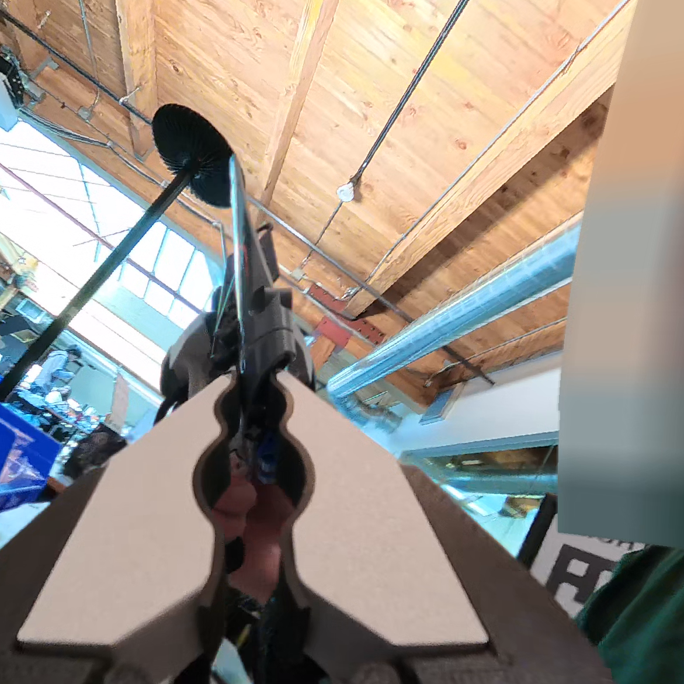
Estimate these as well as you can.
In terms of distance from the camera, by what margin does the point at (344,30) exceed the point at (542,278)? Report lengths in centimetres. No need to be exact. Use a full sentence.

The offset in depth of the point at (344,30) relative to the point at (542,278) is 57 cm.

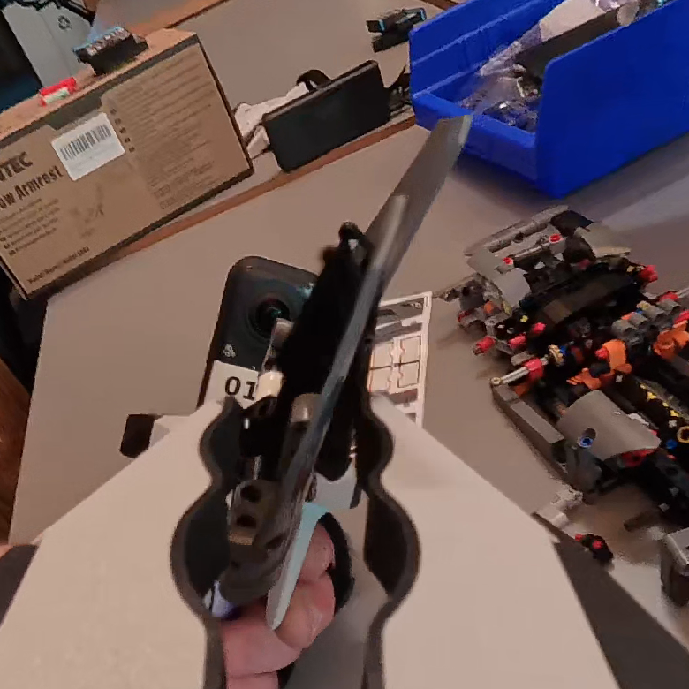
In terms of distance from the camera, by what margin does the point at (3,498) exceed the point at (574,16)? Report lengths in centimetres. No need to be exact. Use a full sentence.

The offset in depth of the point at (3,498) relative to the point at (574,16) is 11 cm.

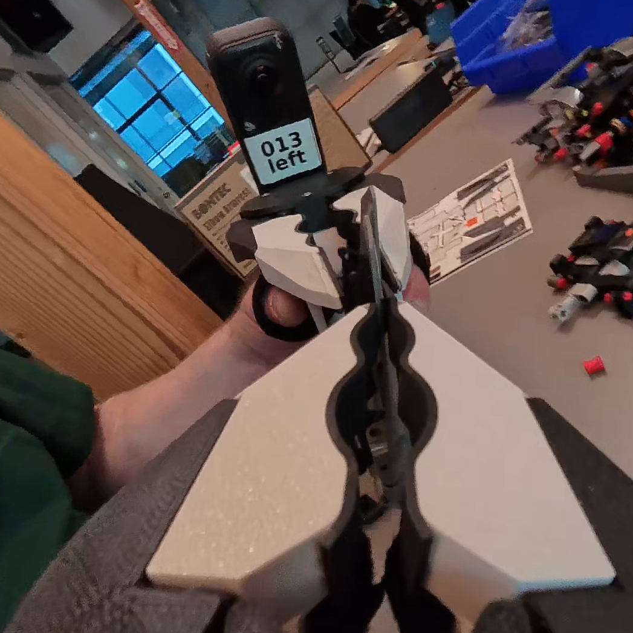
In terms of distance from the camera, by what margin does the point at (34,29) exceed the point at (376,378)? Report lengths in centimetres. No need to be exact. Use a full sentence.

The offset in depth of the point at (34,29) relative to the point at (376,378) is 542 cm.

